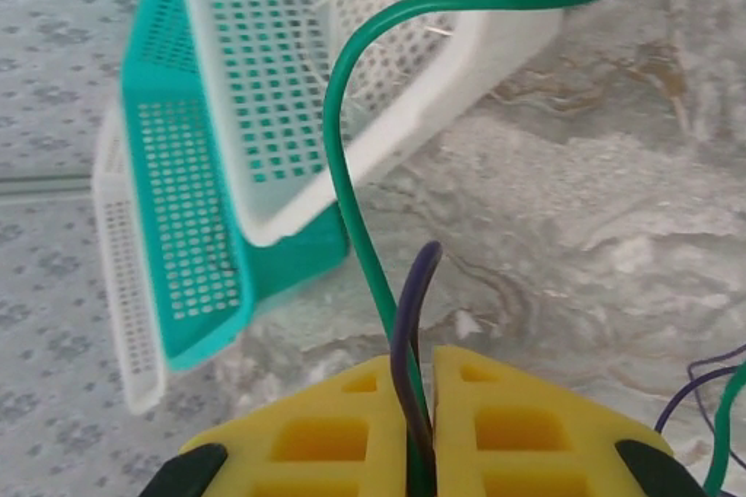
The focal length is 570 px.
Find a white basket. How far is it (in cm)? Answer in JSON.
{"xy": [137, 346], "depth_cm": 76.8}
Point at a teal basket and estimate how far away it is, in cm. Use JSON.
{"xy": [211, 279], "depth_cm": 60.3}
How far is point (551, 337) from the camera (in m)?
0.313
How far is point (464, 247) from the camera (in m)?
0.365
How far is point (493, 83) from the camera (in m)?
0.314
